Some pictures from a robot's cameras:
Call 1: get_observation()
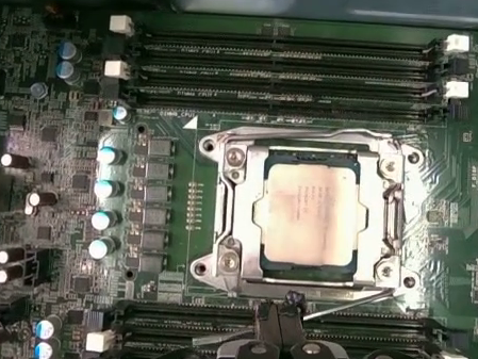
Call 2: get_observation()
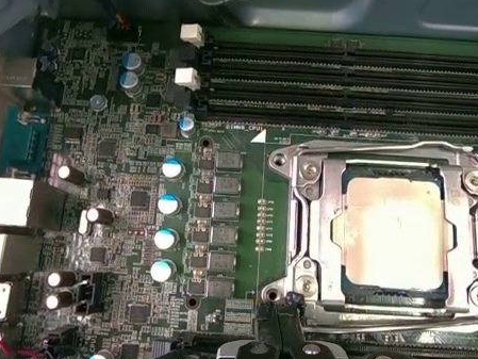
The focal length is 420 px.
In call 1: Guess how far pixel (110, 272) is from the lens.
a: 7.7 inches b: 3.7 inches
a
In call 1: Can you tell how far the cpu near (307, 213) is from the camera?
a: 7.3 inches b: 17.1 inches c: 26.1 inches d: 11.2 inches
a
